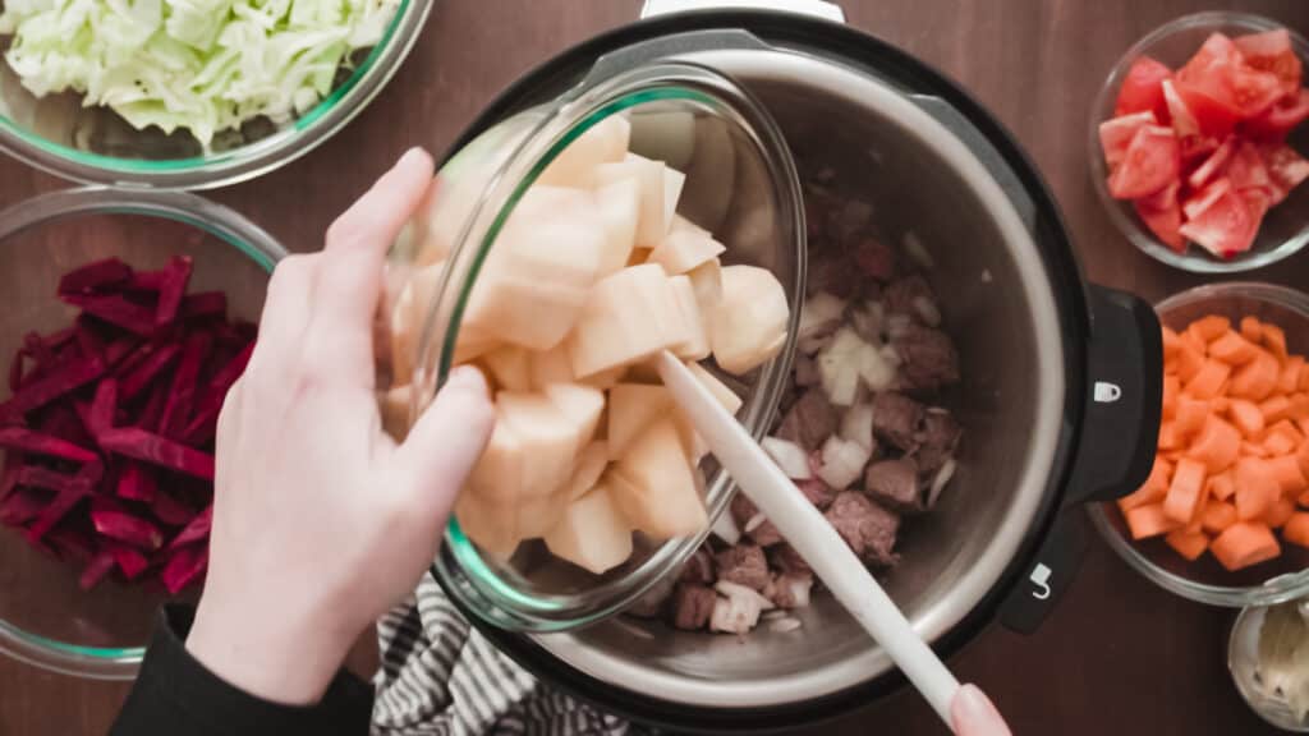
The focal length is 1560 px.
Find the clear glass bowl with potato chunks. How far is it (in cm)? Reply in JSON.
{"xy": [589, 329], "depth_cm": 48.4}
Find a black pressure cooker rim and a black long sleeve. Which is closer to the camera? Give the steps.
Black pressure cooker rim: pixel (1043, 242), depth ~ 58.3 cm
Black long sleeve: pixel (225, 703), depth ~ 50.6 cm
Compare the depths: 50.6 < 58.3
Closer: black long sleeve
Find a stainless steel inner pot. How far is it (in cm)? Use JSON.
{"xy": [984, 401], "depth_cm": 64.0}
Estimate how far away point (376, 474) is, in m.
0.478
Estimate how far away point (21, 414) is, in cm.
71.1
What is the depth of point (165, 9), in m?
0.674
